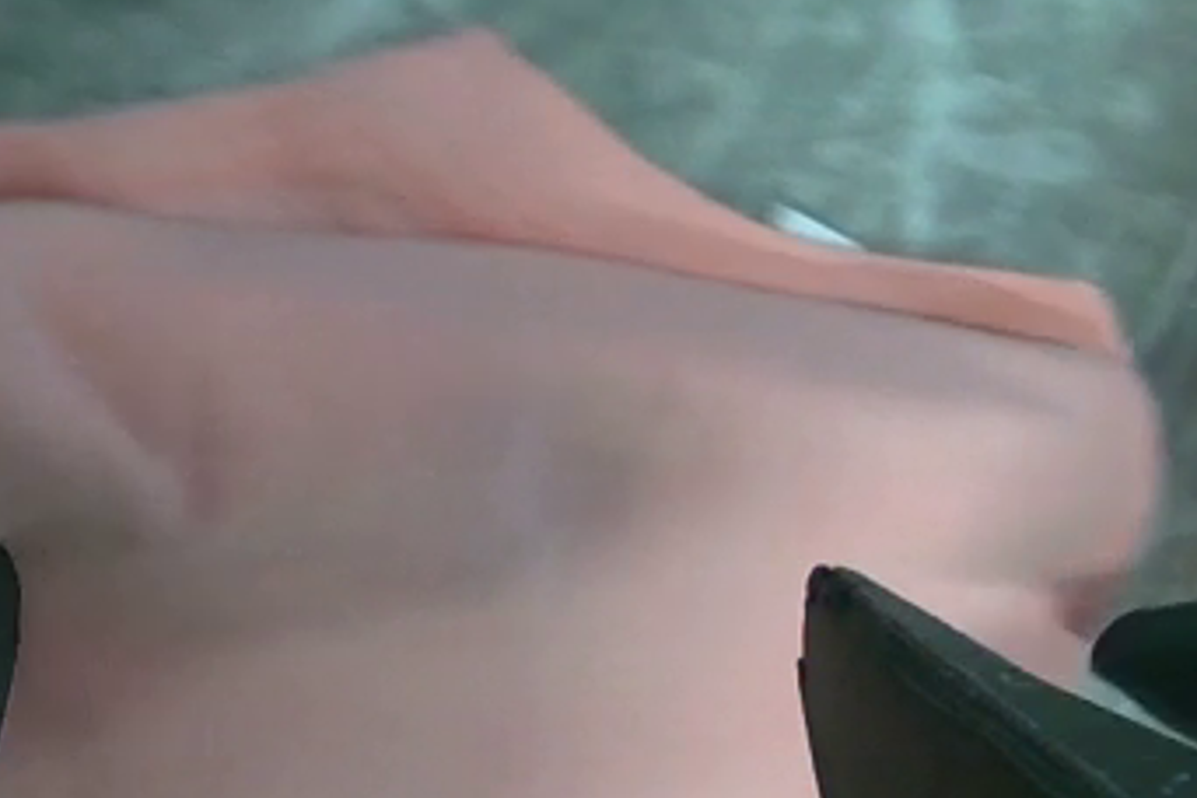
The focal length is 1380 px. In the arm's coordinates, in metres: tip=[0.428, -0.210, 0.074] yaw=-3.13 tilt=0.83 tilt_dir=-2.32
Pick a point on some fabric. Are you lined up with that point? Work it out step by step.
Fabric: pixel (418, 456)
Spot straight below the gripper: (302, 530)
Offset right in the image ≈ 0.016 m
Offset up in the image ≈ 0.006 m
Image right, in the arm's axes = (cos(yaw), sin(yaw)) = (cos(-3.13), sin(-3.13)) = (-1.000, -0.012)
Image up, in the arm's axes = (-sin(yaw), cos(yaw)) = (0.012, -1.000)
Move = offset right × image right + offset up × image up = 0.016 × (-1.000, -0.012) + 0.006 × (0.012, -1.000) = (-0.016, -0.006) m
New position = tip + move = (0.428, -0.210) + (-0.016, -0.006) = (0.412, -0.216) m
Distance to move = √((-0.016)² + (-0.006)²) = 0.017 m
Lined up (within 0.02 m)? 0.017 < 0.02, so yes
